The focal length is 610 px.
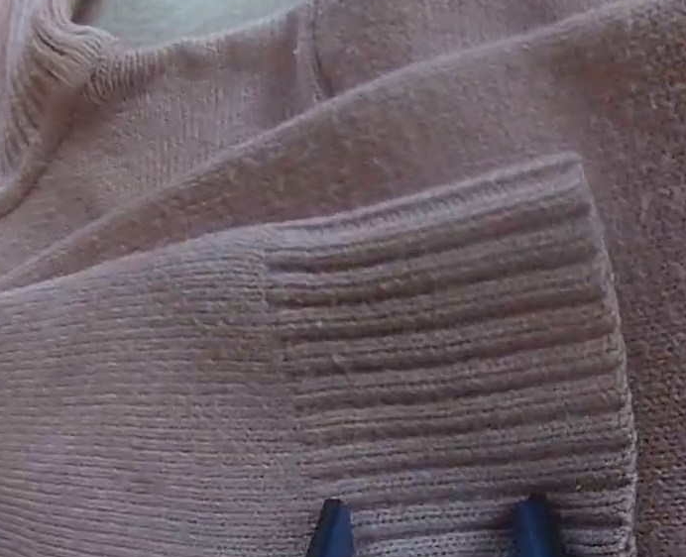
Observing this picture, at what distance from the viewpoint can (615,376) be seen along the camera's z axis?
9.8cm

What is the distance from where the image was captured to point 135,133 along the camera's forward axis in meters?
0.180

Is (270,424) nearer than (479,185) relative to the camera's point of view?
No

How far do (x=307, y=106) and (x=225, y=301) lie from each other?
0.165ft

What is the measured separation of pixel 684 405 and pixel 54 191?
0.634 ft

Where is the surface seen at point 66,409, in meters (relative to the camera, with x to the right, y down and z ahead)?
(-0.083, 0.036, 0.164)

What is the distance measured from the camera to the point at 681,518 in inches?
3.68

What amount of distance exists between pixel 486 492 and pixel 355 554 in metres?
0.031

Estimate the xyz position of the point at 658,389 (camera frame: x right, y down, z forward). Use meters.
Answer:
(0.057, 0.019, 0.098)

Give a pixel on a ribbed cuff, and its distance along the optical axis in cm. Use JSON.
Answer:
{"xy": [442, 366], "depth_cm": 11.3}

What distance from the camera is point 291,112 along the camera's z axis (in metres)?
0.152

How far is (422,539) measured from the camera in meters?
0.113

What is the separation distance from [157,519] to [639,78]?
0.488 ft

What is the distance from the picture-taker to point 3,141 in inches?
8.19

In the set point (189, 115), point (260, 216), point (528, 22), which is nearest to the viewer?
point (528, 22)

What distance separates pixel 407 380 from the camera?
4.61 inches

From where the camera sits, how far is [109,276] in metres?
0.167

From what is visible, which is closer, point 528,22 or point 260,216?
point 528,22
